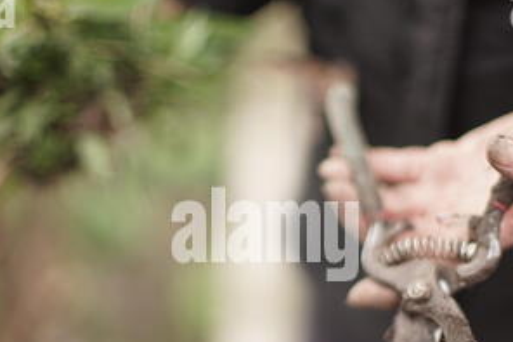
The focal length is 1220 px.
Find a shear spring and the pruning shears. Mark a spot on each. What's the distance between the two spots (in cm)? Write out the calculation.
Shear spring: at (428, 250), depth: about 64.0 cm
Pruning shears: at (434, 259), depth: about 64.0 cm
Offset in the image plane: about 0.5 cm
Depth offset = 64.0 - 64.0 = 0.0 cm
Distance = sqrt(offset in the image plane^2 + depth offset^2) = sqrt(0.5^2 + 0.0^2) = 0.5 cm
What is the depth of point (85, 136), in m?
0.829
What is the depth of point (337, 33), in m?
0.884
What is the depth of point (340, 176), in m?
0.740
